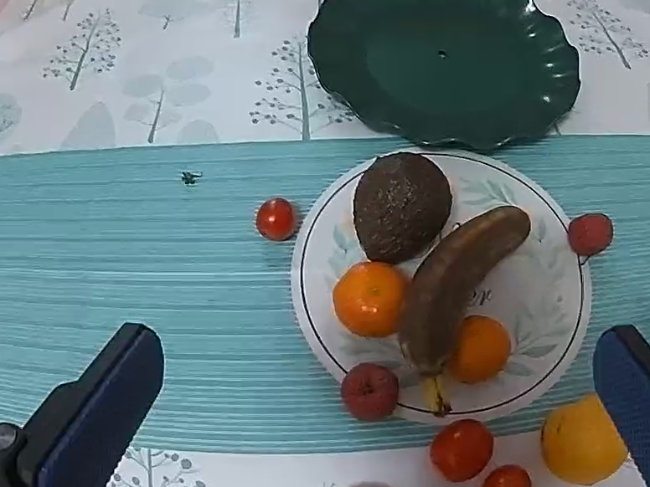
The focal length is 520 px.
Which side of the brown banana @ (464, 279), left or right, should a spoon go if it must sit between the brown banana @ (464, 279) and the red fruit @ (590, 234) in the picture?
[a] left
[b] right
-> b
Which horizontal direction in the camera image points from the avocado @ (401, 207) toward the red fruit @ (590, 234): right or left?
[a] left
[b] right
-> b
If the empty green plate @ (443, 61) were slid straight up to the top edge of the photo, would it still be in the right half?
[a] no
[b] yes
-> b
